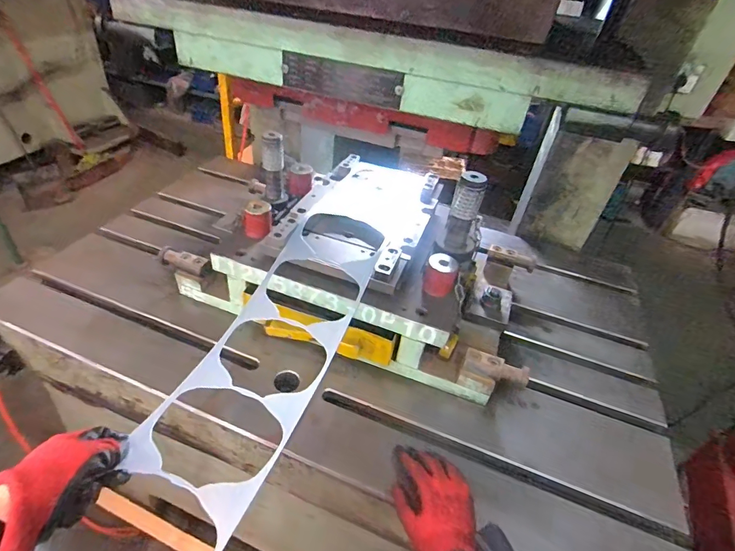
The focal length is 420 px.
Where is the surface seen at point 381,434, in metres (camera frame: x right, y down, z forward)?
(0.021, 0.245, 0.645)

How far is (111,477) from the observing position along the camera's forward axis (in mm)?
394

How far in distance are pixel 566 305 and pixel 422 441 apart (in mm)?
541

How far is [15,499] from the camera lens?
30.1cm

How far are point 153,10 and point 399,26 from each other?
30.0cm

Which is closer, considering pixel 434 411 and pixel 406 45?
pixel 406 45

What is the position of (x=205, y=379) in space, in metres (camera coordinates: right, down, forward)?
(-0.207, 0.133, 0.523)

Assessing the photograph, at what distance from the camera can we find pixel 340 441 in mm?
643

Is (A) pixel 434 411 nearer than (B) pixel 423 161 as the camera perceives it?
Yes

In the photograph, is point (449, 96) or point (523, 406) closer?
point (449, 96)

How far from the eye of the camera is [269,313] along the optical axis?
0.617 m

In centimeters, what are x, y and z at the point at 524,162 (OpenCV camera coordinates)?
(59.8, -43.5, 164.3)

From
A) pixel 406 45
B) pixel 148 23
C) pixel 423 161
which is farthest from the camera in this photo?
pixel 423 161

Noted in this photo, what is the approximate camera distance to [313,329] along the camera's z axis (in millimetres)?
604

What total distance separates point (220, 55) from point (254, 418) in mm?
511

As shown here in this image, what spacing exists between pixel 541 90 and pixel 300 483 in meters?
0.625

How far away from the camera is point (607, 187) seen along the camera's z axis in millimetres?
999

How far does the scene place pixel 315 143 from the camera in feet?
4.677

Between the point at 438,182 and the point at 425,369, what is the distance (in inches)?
15.80

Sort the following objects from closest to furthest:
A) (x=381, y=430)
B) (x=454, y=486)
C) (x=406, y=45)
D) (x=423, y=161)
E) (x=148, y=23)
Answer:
1. (x=406, y=45)
2. (x=148, y=23)
3. (x=454, y=486)
4. (x=381, y=430)
5. (x=423, y=161)

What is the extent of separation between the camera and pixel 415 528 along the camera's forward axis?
552 millimetres

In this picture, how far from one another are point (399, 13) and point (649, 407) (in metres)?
0.775

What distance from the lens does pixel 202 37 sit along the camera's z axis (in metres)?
0.509
